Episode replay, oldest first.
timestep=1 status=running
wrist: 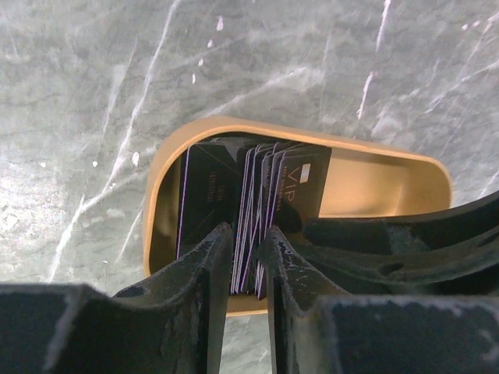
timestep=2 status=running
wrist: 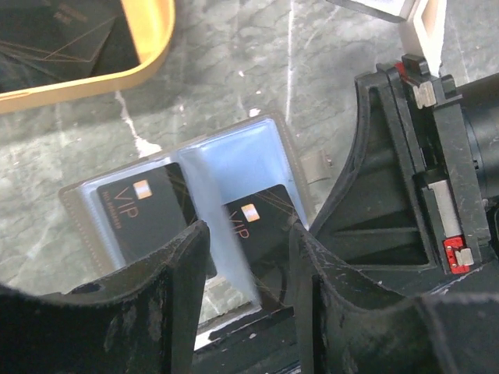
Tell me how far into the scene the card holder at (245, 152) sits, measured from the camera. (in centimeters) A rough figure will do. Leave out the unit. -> 24
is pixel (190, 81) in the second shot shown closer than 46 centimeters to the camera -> Yes
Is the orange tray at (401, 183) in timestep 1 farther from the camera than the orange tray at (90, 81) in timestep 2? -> Yes
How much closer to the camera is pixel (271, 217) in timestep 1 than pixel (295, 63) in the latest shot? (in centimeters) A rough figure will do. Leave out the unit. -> 7
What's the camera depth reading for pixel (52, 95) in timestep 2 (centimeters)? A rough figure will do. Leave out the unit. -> 19
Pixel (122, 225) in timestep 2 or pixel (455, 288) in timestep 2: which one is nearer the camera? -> pixel (122, 225) in timestep 2
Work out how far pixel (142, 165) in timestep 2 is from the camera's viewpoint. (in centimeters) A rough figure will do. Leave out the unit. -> 22
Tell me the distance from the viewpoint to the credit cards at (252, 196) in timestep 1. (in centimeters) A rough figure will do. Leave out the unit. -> 18
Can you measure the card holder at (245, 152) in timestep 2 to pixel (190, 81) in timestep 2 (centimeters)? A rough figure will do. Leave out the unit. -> 6
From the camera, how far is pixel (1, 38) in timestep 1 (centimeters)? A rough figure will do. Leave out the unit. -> 15
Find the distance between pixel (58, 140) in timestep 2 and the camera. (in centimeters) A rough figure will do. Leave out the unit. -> 22
